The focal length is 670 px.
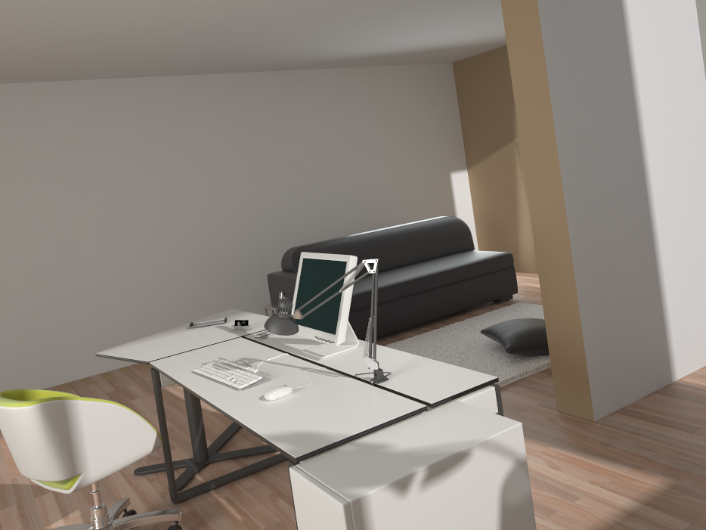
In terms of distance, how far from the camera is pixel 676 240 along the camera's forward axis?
12.9ft

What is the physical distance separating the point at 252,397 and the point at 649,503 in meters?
1.64

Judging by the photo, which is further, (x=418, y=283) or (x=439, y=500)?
(x=418, y=283)

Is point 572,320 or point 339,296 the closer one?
point 339,296

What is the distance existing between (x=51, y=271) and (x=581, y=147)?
4.57 m

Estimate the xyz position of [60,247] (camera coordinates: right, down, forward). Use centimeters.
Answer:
(-256, -16, 589)

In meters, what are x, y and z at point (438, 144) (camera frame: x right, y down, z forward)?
(1.04, -1.46, 8.00)

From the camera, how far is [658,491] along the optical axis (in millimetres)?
2843

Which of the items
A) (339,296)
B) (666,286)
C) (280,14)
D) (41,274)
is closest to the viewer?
(339,296)

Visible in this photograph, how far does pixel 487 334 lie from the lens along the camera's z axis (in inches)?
198

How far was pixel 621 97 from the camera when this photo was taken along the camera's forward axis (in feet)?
11.9

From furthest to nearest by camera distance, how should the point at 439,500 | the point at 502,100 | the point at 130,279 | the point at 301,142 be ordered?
the point at 502,100 → the point at 301,142 → the point at 130,279 → the point at 439,500

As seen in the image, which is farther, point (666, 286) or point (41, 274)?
point (41, 274)

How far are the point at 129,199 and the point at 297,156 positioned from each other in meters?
1.80

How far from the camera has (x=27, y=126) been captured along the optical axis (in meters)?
5.68

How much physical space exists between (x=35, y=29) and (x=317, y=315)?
8.76 ft

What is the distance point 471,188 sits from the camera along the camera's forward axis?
827 cm

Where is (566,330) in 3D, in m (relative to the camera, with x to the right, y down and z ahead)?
(1.14, 0.35, 3.61)

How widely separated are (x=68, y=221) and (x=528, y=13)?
4.38 metres

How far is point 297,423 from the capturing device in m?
2.25

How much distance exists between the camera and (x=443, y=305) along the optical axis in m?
6.07

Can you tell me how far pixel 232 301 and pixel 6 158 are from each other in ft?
7.94

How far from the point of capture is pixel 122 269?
20.2ft
